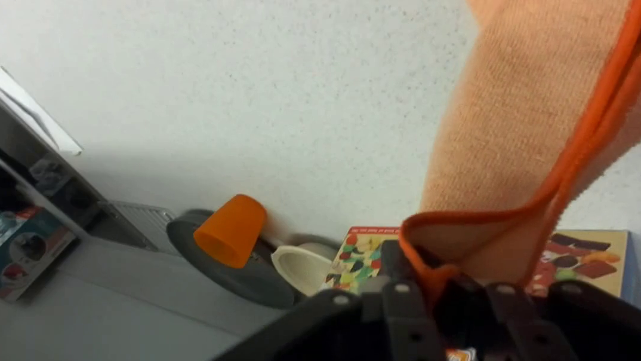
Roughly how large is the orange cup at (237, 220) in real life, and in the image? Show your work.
True size ≈ 9.8 cm
Endpoints: (213, 257), (252, 198)
Size in the image = sqrt((252 - 213)^2 + (257 - 198)^2) = 71 px
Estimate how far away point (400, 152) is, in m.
0.40
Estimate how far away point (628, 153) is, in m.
0.30
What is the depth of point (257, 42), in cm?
37.2
